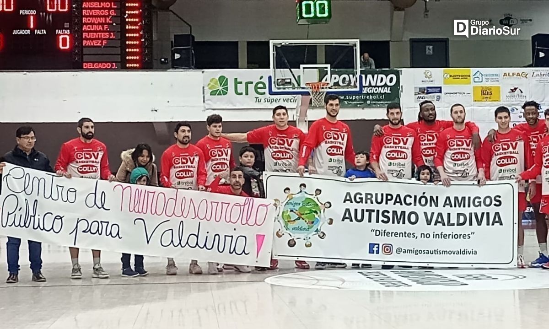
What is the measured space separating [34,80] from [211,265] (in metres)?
9.92

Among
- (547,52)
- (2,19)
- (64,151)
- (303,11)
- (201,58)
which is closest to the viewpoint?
(64,151)

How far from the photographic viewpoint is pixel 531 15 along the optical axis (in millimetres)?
22766

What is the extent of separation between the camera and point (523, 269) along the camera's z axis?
24.8 ft

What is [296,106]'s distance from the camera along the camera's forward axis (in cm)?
1445

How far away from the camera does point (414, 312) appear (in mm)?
4938

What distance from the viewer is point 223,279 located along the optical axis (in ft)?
22.9

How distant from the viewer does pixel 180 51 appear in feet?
58.2

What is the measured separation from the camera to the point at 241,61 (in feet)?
72.6

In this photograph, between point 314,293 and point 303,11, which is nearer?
point 314,293

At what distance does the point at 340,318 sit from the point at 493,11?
20.2 meters

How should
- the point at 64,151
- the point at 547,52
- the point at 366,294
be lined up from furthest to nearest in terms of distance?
1. the point at 547,52
2. the point at 64,151
3. the point at 366,294

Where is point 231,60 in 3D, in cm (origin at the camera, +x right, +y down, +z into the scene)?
(-139, -336, 2222)

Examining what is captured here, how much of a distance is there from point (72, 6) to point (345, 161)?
836 centimetres

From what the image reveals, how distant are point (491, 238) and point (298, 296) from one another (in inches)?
113

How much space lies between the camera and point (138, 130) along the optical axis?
19594 mm

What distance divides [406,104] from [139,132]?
7680 millimetres

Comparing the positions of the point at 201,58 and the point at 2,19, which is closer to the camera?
the point at 2,19

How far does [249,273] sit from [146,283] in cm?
118

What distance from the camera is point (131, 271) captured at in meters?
7.42

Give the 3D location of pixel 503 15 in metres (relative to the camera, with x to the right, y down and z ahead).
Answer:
(7.57, -4.92, 22.77)

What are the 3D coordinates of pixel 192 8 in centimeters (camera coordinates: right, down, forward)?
(-262, -500, 2211)

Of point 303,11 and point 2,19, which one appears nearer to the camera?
point 303,11
